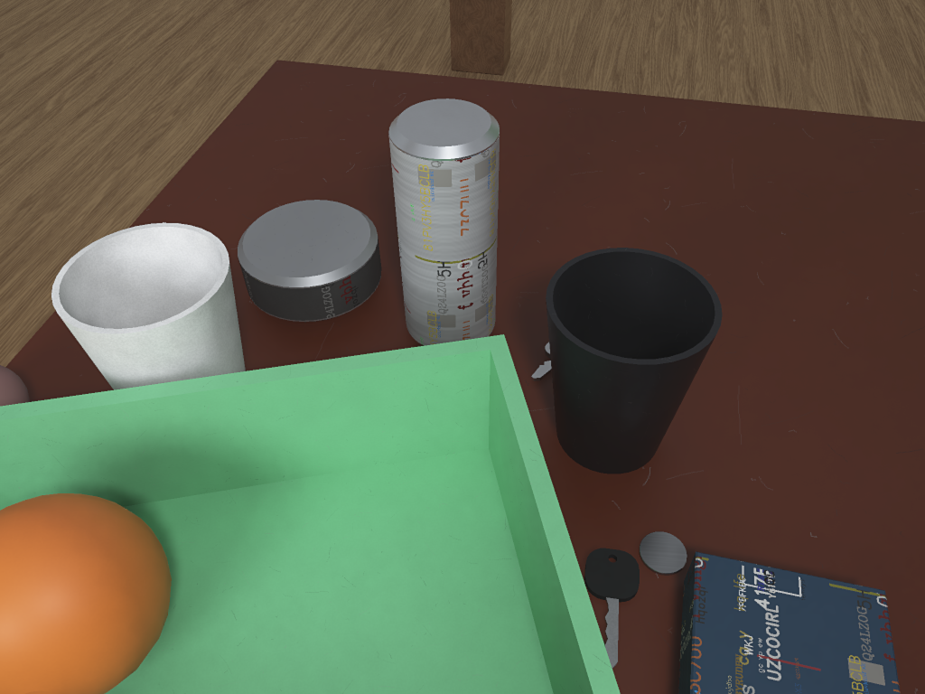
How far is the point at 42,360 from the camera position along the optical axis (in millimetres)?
443

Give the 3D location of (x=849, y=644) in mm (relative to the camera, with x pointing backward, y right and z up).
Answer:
(-293, 148, -114)

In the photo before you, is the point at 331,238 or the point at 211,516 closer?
the point at 211,516

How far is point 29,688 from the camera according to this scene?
0.262 meters

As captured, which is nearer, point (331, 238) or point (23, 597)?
point (23, 597)

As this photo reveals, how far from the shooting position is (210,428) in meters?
0.342

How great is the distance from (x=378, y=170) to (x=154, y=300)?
0.241 m

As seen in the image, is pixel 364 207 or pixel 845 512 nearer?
pixel 845 512

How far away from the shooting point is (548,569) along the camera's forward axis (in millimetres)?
278

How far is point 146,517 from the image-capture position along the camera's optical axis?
0.365 m

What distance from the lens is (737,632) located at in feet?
0.974

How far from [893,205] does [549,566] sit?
418mm

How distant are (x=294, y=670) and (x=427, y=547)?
0.077 m

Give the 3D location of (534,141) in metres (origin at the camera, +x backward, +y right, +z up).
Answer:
(-0.605, 0.057, 0.162)

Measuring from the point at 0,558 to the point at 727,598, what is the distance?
0.883 ft

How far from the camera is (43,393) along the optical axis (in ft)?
1.395

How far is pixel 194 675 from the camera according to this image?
0.312 m

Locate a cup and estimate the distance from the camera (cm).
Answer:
(147,294), 38.1 cm
